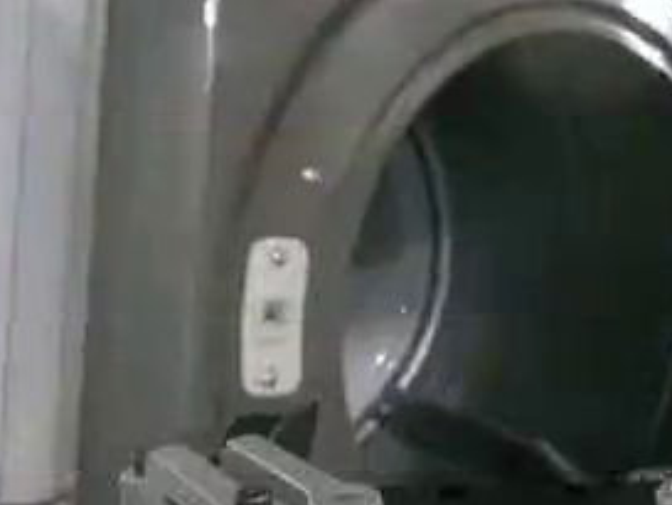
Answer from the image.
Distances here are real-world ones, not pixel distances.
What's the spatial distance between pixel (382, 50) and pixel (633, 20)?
Estimated: 237 millimeters.
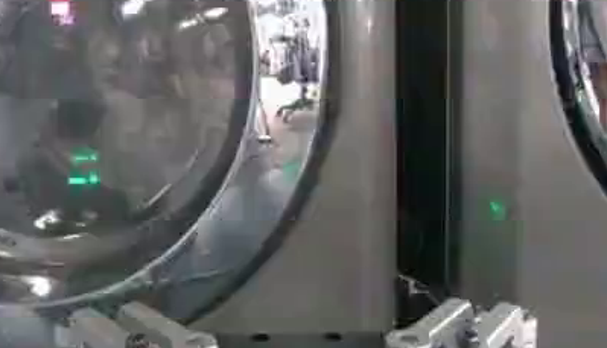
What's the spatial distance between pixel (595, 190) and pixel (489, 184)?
Estimated: 103 millimeters.
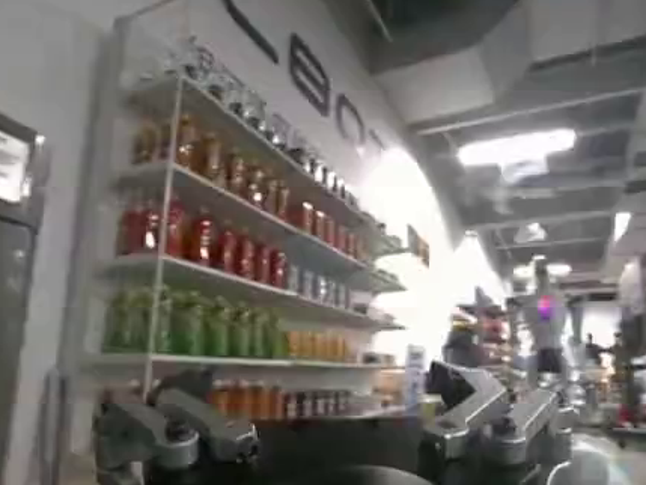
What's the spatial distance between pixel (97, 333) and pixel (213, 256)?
Estimated: 582 millimeters.
